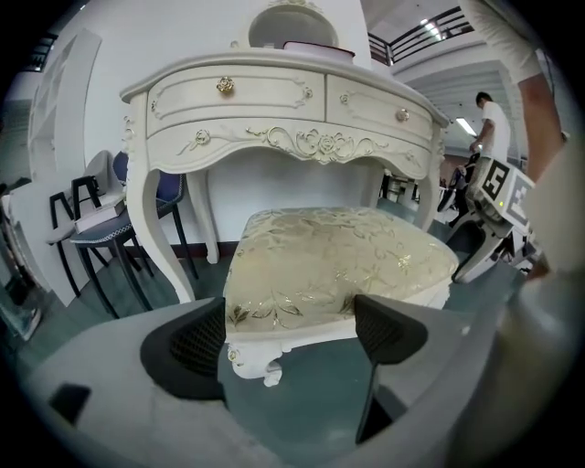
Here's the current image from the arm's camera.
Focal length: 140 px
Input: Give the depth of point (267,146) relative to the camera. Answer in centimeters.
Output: ~25.1 cm.
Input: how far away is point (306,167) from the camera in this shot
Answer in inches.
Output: ~26.5 in.
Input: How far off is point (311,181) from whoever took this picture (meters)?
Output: ~0.711 m.
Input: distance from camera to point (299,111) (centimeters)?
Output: ~23.0 cm.
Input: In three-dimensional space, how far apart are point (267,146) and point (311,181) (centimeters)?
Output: ~49.5 cm.
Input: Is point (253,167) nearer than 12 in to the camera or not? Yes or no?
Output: No.
